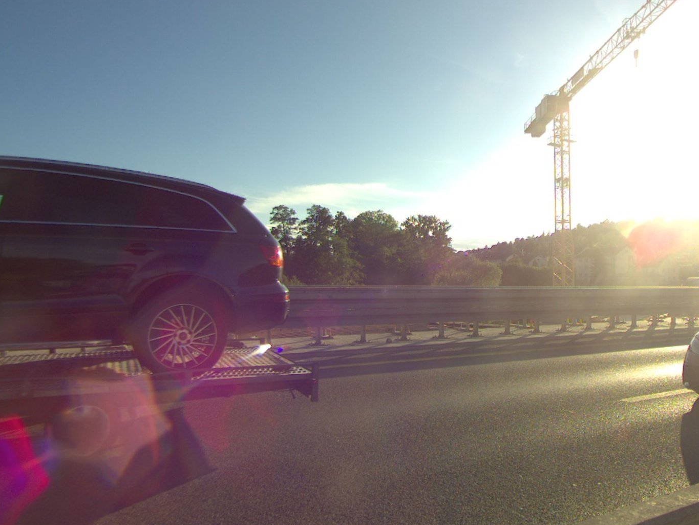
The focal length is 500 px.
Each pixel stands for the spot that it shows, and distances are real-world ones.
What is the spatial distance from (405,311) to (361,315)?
223 inches

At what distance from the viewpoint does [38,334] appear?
415cm

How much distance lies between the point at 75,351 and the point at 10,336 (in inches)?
58.6

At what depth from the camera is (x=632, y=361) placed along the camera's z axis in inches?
324

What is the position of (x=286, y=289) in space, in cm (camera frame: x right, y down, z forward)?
(-60, 26, 504)

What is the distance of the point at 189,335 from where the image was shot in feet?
14.8

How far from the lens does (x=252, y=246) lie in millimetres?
4871

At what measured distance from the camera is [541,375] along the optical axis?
7.08 metres

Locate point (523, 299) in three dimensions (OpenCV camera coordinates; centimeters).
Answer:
(436, 89, 1221)

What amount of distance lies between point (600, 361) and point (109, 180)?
780 cm

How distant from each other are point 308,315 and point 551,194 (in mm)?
68557

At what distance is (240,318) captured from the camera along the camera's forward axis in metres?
4.71

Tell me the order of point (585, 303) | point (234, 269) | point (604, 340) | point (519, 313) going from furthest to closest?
point (585, 303), point (519, 313), point (604, 340), point (234, 269)

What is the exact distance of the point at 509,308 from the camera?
39.6 feet

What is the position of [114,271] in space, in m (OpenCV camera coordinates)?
(-1.84, 0.08, 4.24)

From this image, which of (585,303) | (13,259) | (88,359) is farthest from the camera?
(585,303)

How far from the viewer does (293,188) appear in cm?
530

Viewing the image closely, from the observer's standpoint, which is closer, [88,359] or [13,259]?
[13,259]

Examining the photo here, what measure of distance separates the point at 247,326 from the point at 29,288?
1688 millimetres

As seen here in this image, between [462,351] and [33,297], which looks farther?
[462,351]

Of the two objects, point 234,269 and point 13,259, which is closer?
point 13,259

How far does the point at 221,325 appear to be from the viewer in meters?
4.76

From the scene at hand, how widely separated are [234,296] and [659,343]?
9.83 meters
